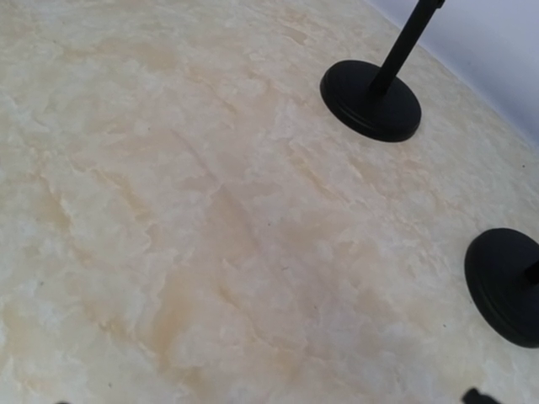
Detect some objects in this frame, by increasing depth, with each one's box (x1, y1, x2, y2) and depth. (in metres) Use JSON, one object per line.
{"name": "black round base stand", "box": [465, 229, 539, 348], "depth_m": 0.336}
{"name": "black round base stand", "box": [320, 61, 421, 142], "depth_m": 0.417}

